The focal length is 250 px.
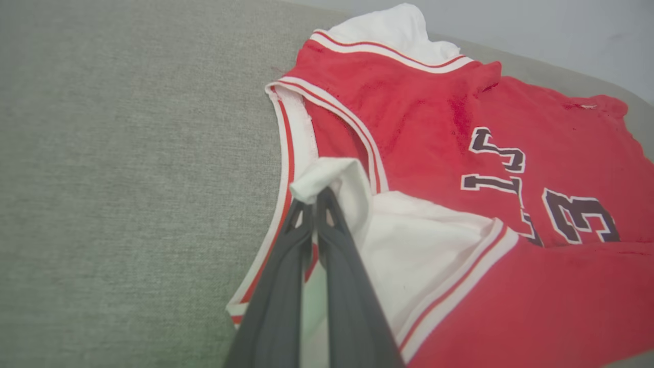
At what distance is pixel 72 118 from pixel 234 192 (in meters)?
0.11

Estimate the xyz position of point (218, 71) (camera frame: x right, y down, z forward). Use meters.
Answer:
(-0.080, -0.079, 0.188)

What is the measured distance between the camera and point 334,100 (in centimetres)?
18.3

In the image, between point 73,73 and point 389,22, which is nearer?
point 73,73

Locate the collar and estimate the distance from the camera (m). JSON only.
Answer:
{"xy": [294, 118], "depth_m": 0.177}

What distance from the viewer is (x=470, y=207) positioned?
16.5 cm

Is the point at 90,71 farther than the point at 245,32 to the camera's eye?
No

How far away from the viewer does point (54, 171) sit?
0.13 metres

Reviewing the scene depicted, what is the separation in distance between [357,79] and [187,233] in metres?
0.16

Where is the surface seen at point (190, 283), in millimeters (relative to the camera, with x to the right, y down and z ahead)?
(-64, 52, 118)

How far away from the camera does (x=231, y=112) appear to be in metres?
0.17

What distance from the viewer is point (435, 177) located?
0.17 m

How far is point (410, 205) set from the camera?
0.14 meters

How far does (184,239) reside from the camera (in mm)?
126

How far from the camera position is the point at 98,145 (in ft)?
0.46

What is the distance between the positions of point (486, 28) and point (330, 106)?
0.51 metres

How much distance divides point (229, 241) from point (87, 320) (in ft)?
0.22

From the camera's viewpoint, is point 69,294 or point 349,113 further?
point 349,113
